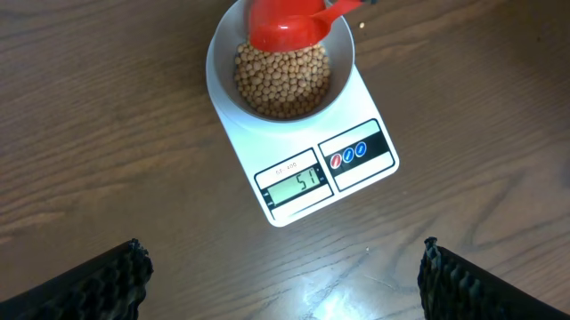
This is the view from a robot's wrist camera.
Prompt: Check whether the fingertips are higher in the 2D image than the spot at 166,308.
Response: Yes.

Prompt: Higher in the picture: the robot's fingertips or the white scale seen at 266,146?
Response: The white scale seen at 266,146.

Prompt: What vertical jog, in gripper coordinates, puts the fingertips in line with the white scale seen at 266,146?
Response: Down by 1.7 inches.

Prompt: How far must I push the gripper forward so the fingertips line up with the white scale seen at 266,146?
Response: About 7.9 inches.

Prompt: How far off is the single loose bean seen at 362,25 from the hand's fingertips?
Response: About 12.3 inches.

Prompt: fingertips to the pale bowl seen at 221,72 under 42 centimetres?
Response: Yes.

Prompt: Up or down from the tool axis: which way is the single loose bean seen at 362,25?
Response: Up.

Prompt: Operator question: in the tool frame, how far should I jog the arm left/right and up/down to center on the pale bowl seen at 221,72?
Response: Left by 2.2 inches and up by 1.2 inches.

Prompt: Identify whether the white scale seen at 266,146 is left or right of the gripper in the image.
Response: Left.

